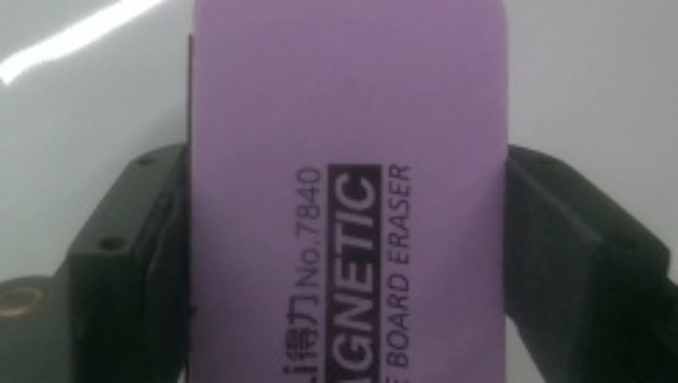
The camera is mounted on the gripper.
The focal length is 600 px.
What's the z-distance of the purple eraser located at (348, 237) from the camera in m?
0.083m
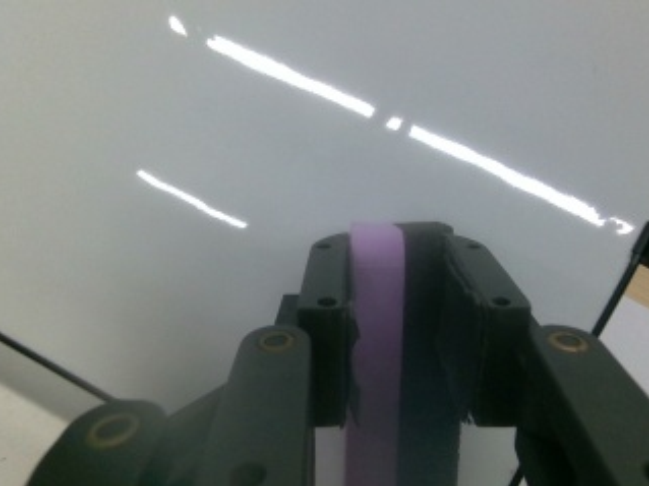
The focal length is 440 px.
What's the z-distance of the purple eraser located at (379, 336) from the camera in m?
0.106m
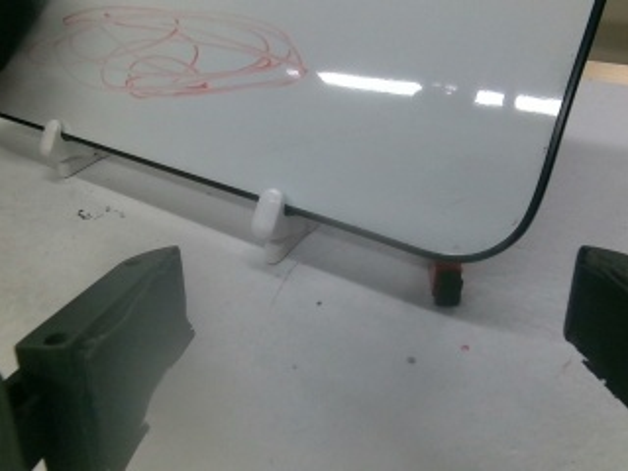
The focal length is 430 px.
What's the z-distance of the whiteboard located at (413, 138) from the camera in m?
0.168m
